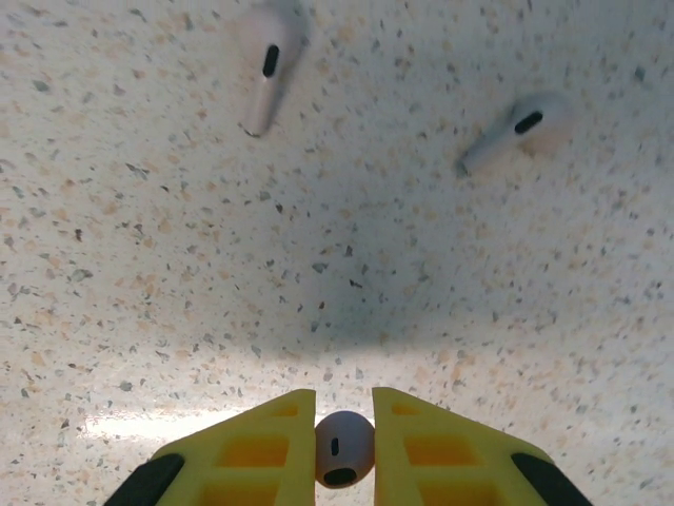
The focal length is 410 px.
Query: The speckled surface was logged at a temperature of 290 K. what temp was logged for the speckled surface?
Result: 290 K
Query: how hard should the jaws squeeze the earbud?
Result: Lightly, just enough not to slip.
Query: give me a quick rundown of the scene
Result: Two pale wireless earbuds are lying on a light speckled surface near the top of the view. A third is between the yellow gripper fingers at the bottom. There's a bright glare patch on the surface at lower left.
Query: Depth to pixel (278, 305), please. [meters] Format: JSON
Result: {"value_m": 0.125}
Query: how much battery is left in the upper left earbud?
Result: Can't tell the charge level from a photo.
